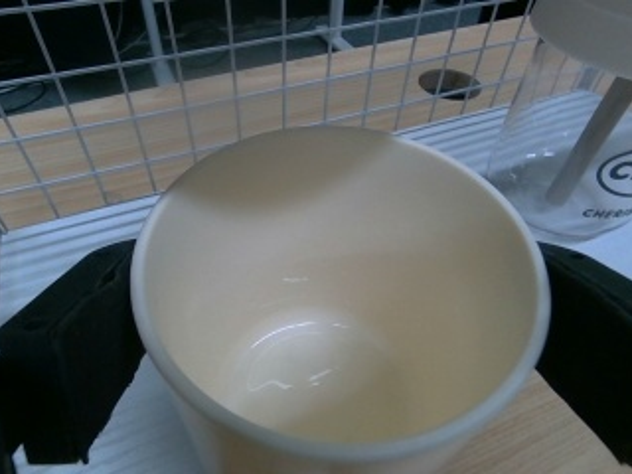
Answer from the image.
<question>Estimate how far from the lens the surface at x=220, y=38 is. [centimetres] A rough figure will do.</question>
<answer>Somewhere near 171 cm.</answer>
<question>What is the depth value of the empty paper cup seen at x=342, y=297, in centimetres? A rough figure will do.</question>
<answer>Close to 14 cm.</answer>
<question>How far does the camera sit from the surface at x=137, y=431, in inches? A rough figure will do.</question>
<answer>It's about 6 in away.</answer>
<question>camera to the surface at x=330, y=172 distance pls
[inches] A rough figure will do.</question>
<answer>Its depth is about 4 in.</answer>
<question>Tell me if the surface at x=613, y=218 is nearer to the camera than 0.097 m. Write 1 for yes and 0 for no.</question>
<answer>0</answer>
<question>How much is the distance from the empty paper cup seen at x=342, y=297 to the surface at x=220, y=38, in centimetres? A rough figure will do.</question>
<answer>They're about 182 cm apart.</answer>
